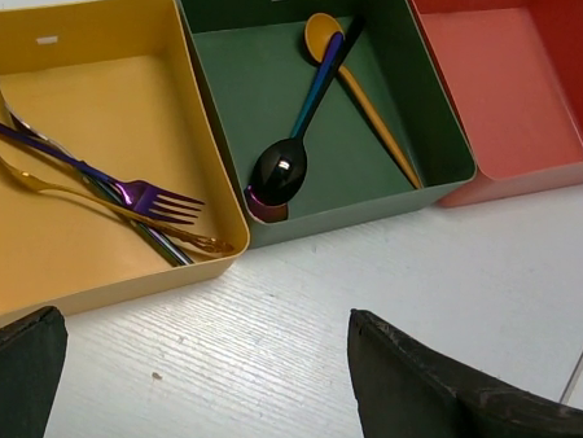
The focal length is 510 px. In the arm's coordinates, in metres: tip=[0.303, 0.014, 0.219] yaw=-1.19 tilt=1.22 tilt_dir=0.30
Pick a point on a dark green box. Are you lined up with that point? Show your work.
Dark green box: pixel (245, 30)
Spot straight below the gripper: (145, 383)
Gap right in the image ≈ 0.068 m
Gap up in the image ≈ 0.296 m
Image right, in the arm's axes = (cos(yaw), sin(yaw)) = (cos(-1.19), sin(-1.19)) = (0.372, -0.928)
Image up, in the arm's axes = (-sin(yaw), cos(yaw)) = (0.928, 0.372)
Move = gap right * image right + gap up * image up = 0.068 * (0.372, -0.928) + 0.296 * (0.928, 0.372) = (0.300, 0.047) m
New position = tip + move = (0.303, 0.014) + (0.300, 0.047) = (0.603, 0.061) m
Distance to move = sqrt(0.300^2 + 0.047^2) = 0.304 m
Lined up (within 0.02 m)? 0.304 >= 0.02, so no
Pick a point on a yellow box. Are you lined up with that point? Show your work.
Yellow box: pixel (97, 70)
Spot straight below the gripper: (145, 383)
Gap right in the image ≈ -0.051 m
Gap up in the image ≈ 0.238 m
Image right, in the arm's axes = (cos(yaw), sin(yaw)) = (cos(-1.19), sin(-1.19)) = (0.372, -0.928)
Image up, in the arm's axes = (-sin(yaw), cos(yaw)) = (0.928, 0.372)
Move = gap right * image right + gap up * image up = -0.051 * (0.372, -0.928) + 0.238 * (0.928, 0.372) = (0.202, 0.136) m
New position = tip + move = (0.303, 0.014) + (0.202, 0.136) = (0.505, 0.150) m
Distance to move = sqrt(0.202^2 + 0.136^2) = 0.244 m
Lined up (within 0.02 m)? 0.244 >= 0.02, so no
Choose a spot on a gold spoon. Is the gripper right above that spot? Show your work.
Gold spoon: pixel (323, 25)
Spot straight below the gripper: (145, 383)
Gap right in the image ≈ 0.133 m
Gap up in the image ≈ 0.302 m
Image right, in the arm's axes = (cos(yaw), sin(yaw)) = (cos(-1.19), sin(-1.19)) = (0.372, -0.928)
Image up, in the arm's axes = (-sin(yaw), cos(yaw)) = (0.928, 0.372)
Move = gap right * image right + gap up * image up = 0.133 * (0.372, -0.928) + 0.302 * (0.928, 0.372) = (0.330, -0.011) m
New position = tip + move = (0.303, 0.014) + (0.330, -0.011) = (0.633, 0.003) m
Distance to move = sqrt(0.330^2 + (-0.011)^2) = 0.330 m
Lined up (within 0.02 m)? 0.330 >= 0.02, so no
